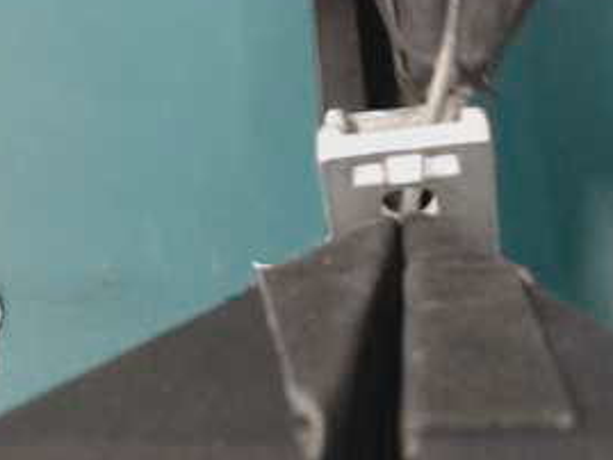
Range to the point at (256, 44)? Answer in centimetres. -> I'd say 26.1cm.
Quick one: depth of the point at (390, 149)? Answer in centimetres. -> About 16.7cm from the camera.
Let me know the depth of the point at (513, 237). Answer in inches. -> I'd estimate 9.1in.
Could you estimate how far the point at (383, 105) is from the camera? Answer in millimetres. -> Somewhere near 203mm.
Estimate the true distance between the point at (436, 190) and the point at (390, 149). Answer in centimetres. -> Best guess: 1.3cm.
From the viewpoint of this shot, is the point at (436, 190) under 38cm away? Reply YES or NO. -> YES
